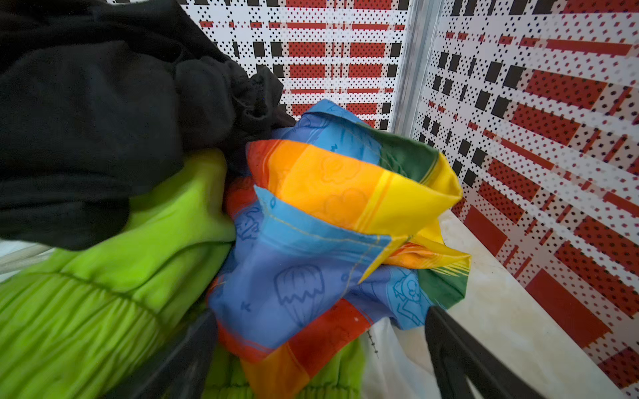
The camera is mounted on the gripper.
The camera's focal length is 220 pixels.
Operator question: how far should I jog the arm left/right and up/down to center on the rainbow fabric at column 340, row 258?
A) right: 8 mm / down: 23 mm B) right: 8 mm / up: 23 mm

B)

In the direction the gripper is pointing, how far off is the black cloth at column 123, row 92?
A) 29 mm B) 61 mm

A)

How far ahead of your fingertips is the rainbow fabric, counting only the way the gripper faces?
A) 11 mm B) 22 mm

A)

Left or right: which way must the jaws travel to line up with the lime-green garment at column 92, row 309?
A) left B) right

A)

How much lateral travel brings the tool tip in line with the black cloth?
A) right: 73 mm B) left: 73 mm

B)

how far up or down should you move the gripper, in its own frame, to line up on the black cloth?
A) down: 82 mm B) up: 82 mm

B)

